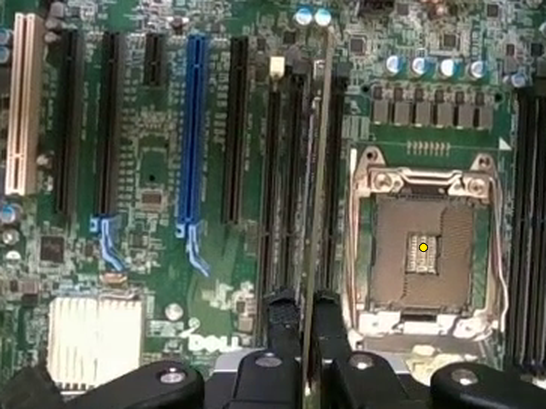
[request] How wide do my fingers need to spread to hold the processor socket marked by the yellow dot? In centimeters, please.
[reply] 4.9 cm
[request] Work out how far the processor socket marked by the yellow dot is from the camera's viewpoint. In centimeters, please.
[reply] 29.0 cm
